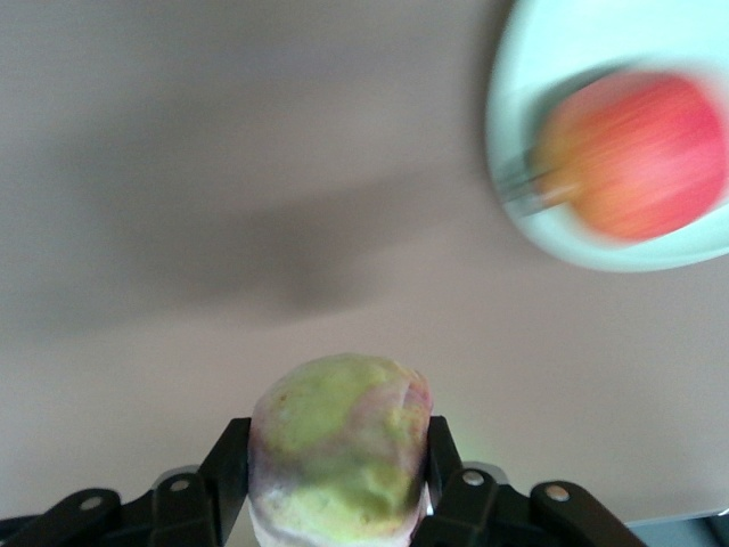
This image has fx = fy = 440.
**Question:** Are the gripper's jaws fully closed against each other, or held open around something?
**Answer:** They are held open around something.

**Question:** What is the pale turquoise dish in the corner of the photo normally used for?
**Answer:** It is normally used for holding or serving food.

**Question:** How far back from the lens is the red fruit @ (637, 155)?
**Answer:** 171 mm

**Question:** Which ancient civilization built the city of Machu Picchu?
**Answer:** The Inca built Machu Picchu.

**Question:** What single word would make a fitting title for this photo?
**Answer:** Grasp

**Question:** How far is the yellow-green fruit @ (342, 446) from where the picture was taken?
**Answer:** 129 mm

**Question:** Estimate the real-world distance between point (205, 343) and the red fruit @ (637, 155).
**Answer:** 283 mm

